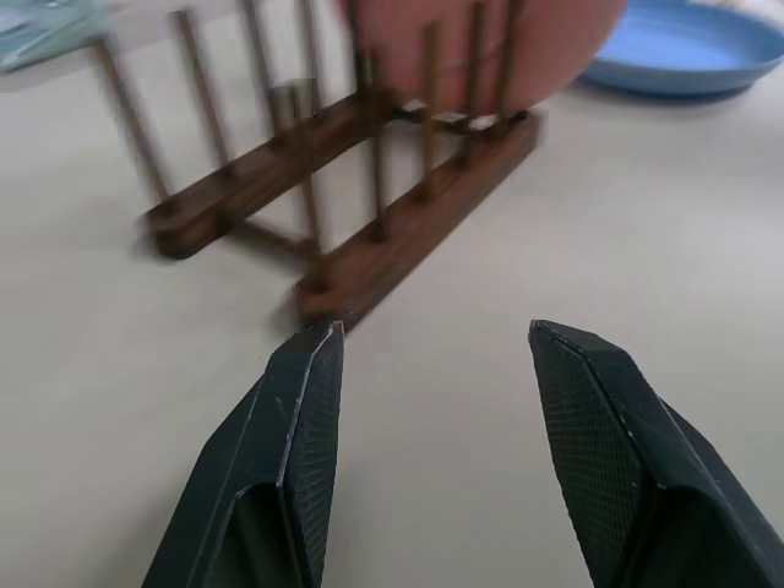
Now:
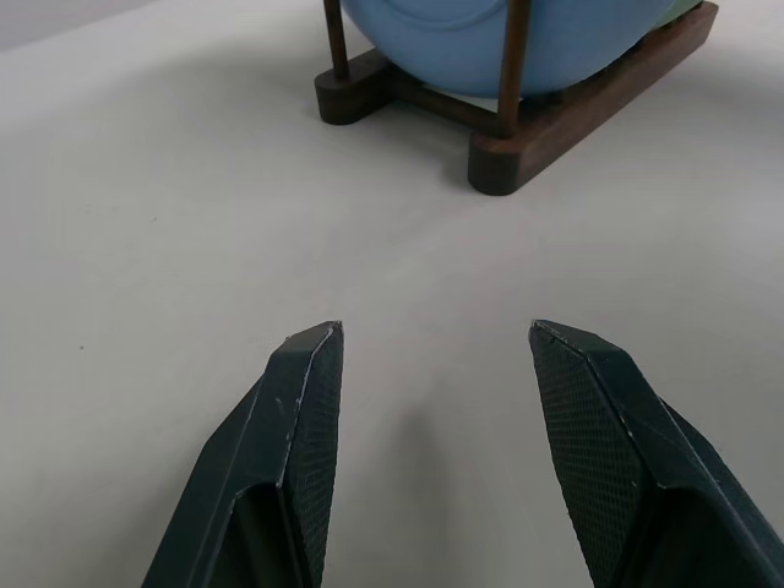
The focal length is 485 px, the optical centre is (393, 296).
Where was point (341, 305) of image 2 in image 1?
[171, 472]
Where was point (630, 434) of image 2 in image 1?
on the gripper
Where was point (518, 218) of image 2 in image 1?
[364, 345]
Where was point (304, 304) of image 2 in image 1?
[131, 474]
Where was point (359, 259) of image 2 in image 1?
[196, 409]
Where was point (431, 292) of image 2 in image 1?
hidden
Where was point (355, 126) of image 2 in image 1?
[208, 242]
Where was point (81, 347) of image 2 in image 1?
out of view
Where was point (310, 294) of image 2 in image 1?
[139, 460]
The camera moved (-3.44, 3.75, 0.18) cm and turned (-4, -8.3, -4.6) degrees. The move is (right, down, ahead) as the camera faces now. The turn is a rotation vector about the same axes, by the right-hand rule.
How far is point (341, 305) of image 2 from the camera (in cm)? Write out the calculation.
In image 1: (171, 472)
Lens distortion: small
Without the rotation = (171, 472) rotated by (4, 8.3, 4.6) degrees = (244, 412)
Shift in y = 412 - 305 = 107 px
Pixels from centre = 412 - 296 = 116 px
Depth = (focal length * move down - pixels from centre * move ahead) / shift = (485 * 3.75 - 116 * 0.18) / 107 = (1818.75 - 20.88) / 107 = 1797.87 / 107 = 16.8 cm
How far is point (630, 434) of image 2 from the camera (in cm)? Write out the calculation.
In image 1: it moves with the camera, so can't triangulate
Depth by eye ≈ 6.4 cm
